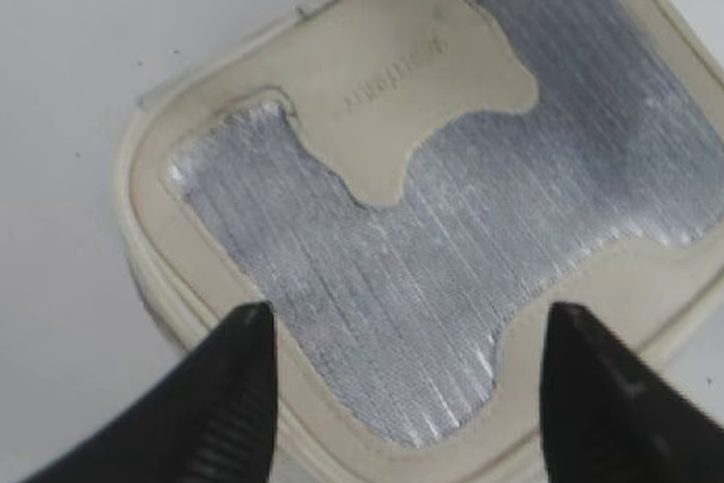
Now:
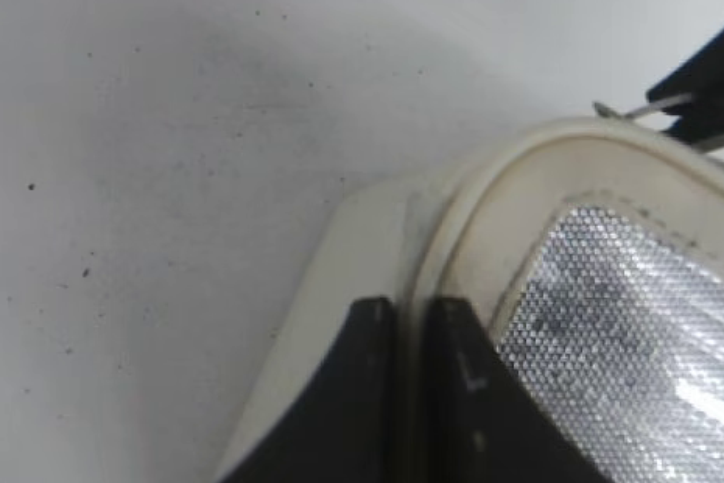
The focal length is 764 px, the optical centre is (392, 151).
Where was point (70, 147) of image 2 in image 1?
[192, 32]
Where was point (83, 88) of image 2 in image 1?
[208, 3]
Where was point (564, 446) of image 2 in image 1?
on the gripper
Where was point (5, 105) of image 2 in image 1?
[162, 5]
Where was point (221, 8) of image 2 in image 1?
out of view
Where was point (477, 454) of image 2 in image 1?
on the gripper
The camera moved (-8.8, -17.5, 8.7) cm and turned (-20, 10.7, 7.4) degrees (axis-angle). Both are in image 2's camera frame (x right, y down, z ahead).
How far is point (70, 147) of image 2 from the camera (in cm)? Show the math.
Match in image 1: (192, 32)
Lens distortion: small
Without the rotation = (192, 32) rotated by (20, -10.7, -7.4) degrees = (-46, -247)
Shift in y = -247 - 147 = -394 px
Pixels from centre = -247 - 151 = -398 px
Depth = (focal length * move down - pixels from centre * move ahead) / shift = (764 * (-17.5) - (-398) * 8.7) / (-394) = (-13370 - (-3462.6)) / (-394) = -9907.4 / (-394) = 25.1 cm
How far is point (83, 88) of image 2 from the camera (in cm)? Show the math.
Match in image 1: (208, 3)
Lens distortion: small
Without the rotation = (208, 3) rotated by (20, -10.7, -7.4) degrees = (-35, -289)
Shift in y = -289 - 88 = -377 px
Pixels from centre = -289 - 151 = -440 px
Depth = (focal length * move down - pixels from centre * move ahead) / shift = (764 * (-17.5) - (-440) * 8.7) / (-377) = (-13370 - (-3828)) / (-377) = -9542 / (-377) = 25.3 cm
